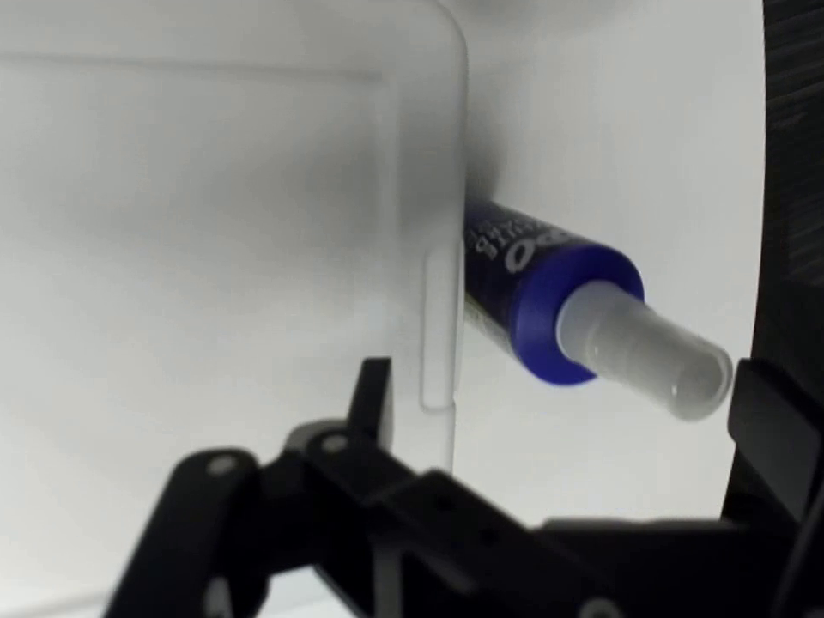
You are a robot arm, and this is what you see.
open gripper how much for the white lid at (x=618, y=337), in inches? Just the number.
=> 0.8
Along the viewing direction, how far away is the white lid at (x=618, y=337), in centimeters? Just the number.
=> 18.2
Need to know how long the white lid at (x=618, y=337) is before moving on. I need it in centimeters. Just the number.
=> 5.6
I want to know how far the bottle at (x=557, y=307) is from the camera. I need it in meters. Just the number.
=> 0.205
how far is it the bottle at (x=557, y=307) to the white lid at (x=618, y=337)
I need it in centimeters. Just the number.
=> 2.8
